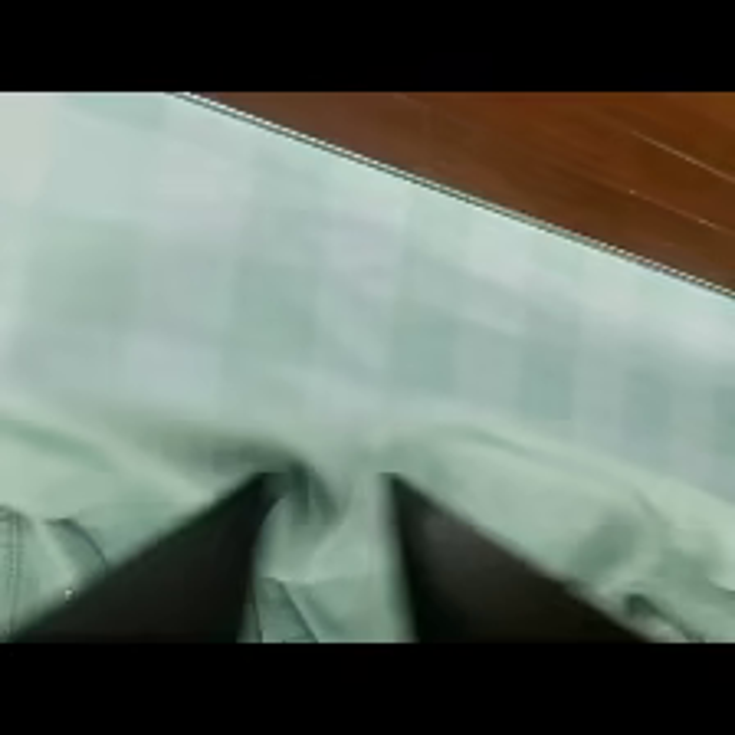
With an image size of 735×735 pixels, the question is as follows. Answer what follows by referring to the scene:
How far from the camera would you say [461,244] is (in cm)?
37.5

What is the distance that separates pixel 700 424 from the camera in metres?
0.454

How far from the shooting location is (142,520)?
29.2 cm

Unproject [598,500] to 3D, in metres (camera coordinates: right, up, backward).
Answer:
(0.133, -0.063, -0.410)

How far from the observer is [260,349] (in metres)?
0.322

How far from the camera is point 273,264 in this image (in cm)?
32.6

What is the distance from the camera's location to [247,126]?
0.323 m

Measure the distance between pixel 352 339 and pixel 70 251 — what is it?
0.400 ft

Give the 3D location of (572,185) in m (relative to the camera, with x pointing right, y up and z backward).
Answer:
(0.120, 0.102, -0.411)

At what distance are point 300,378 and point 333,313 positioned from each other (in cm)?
3.2

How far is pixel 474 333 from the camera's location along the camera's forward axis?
37.7 cm

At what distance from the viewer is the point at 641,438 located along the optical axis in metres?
0.430

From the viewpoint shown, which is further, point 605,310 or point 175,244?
point 605,310

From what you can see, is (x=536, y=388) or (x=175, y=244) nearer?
(x=175, y=244)

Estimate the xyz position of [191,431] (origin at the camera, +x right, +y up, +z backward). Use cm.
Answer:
(-5.8, -2.0, -30.5)

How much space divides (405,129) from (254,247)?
0.097 metres

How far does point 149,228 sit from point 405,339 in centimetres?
12.3

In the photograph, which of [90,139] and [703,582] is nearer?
[90,139]

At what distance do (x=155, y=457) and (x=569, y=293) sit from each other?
0.759 feet

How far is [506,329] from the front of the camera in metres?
0.388

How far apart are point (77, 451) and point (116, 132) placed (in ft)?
0.393
